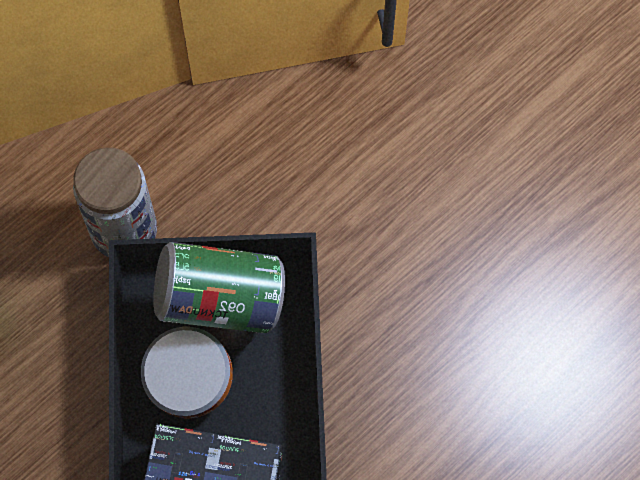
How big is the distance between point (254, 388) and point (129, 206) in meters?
0.223

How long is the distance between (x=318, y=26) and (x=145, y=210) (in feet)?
0.856

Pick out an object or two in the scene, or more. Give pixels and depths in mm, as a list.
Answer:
- jar [113,198]: 1510 mm

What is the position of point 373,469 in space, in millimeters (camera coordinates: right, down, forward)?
(52, 222, 1575)

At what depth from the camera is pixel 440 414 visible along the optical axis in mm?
1593

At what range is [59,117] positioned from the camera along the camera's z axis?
1678 millimetres

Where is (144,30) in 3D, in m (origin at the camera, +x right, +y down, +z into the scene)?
(-0.170, -0.203, 1.574)

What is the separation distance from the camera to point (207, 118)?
1695 millimetres

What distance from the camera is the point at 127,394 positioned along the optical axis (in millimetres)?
1595

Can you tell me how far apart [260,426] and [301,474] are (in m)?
0.062

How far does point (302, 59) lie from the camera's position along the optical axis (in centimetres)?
170.2

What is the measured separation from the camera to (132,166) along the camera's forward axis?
1.521m

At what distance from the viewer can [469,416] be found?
159.2 cm

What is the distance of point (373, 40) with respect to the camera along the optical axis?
1.695 m

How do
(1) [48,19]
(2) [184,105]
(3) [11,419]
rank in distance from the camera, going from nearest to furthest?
(1) [48,19] → (3) [11,419] → (2) [184,105]

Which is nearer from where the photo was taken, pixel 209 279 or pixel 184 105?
pixel 209 279

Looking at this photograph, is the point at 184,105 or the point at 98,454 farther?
the point at 184,105

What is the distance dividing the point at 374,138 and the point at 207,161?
175mm
